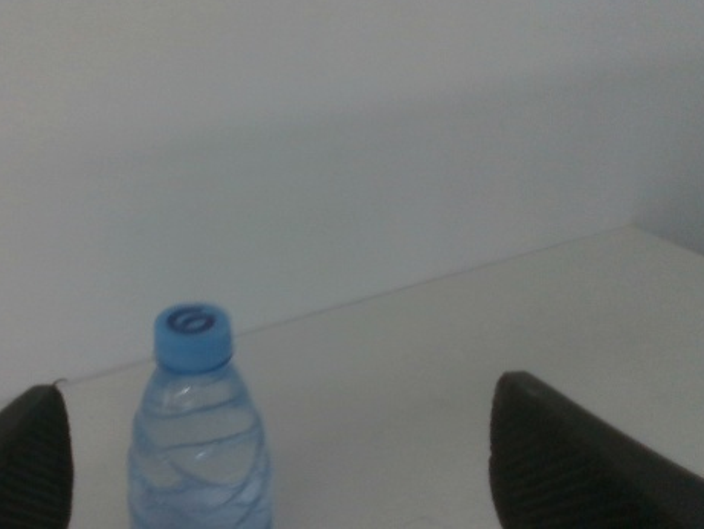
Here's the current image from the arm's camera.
[request] Where is the bottle vertically relative to where my hand is pointing, in the wrist camera image? (Unit: millimetres) Count down as positive.
[reply] 114
[request] Advance the TCP 100 mm along its approach direction: would it remain short of the bottle?
[reply] Yes
[request] Lateral offset, tool tip to the bottle? (Unit: millimetres) Use signs: + is left.
[reply] 27
